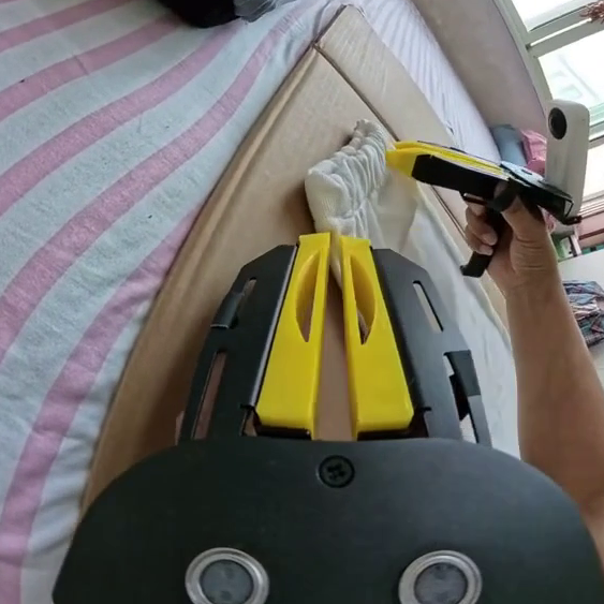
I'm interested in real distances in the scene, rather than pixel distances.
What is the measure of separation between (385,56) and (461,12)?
166.6cm

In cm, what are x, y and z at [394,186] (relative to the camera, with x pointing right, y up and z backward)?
(11.0, 13.6, -33.0)

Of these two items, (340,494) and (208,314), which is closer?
(340,494)

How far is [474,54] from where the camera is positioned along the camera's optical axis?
4.538ft

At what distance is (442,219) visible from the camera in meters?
0.500

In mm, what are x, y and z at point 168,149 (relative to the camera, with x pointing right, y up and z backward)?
(-93, 99, -178)

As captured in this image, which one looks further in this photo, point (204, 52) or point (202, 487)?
point (204, 52)

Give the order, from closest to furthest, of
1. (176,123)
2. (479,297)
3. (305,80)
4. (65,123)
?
1. (65,123)
2. (176,123)
3. (305,80)
4. (479,297)

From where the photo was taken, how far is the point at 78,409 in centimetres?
13.0

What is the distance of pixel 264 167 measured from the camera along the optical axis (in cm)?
22.3

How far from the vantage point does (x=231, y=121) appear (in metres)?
0.219

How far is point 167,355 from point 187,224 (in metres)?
0.083

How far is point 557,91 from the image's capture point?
1.567 m

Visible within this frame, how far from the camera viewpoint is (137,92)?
160 millimetres

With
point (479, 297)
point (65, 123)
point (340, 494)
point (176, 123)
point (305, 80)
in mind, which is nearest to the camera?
point (340, 494)

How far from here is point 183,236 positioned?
18.2cm

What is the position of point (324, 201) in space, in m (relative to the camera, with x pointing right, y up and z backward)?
(0.018, 0.083, -0.240)

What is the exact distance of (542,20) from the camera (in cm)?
110.8

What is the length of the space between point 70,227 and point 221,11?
0.766 feet

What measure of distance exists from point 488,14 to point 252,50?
2.145 metres

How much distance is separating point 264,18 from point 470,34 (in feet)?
6.759

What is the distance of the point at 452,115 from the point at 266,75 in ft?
3.332
